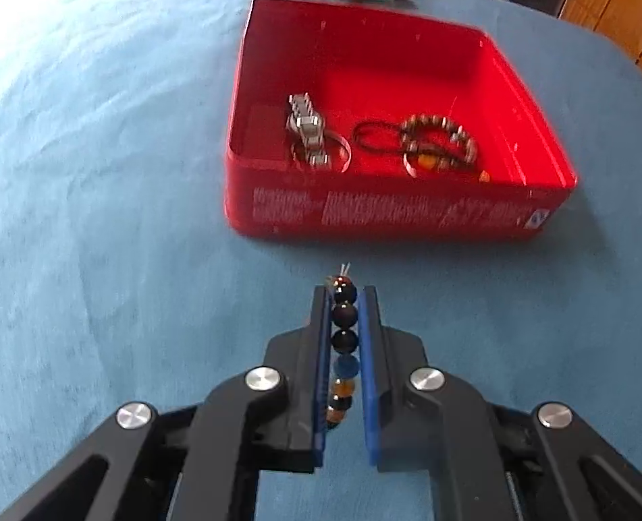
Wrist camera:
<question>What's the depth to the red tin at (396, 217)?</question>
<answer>approximately 10.6 in</answer>
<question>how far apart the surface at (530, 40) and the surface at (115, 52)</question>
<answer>approximately 24.0 in</answer>
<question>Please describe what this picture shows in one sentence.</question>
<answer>A black gripper is positioned around a beaded bracelet above a blue cloth, in front of an open red container holding a metal-banded watch and other bracelets.</answer>
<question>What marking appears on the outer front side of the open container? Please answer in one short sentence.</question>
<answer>Small, pale printed text appears on the front side of the container.</answer>
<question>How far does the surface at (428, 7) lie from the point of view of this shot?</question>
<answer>approximately 20.8 in</answer>
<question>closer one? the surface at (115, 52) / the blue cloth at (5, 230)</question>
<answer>the blue cloth at (5, 230)</answer>
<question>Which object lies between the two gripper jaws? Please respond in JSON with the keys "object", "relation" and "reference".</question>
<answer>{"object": "beaded bracelet", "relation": "between", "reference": "gripper jaws"}</answer>
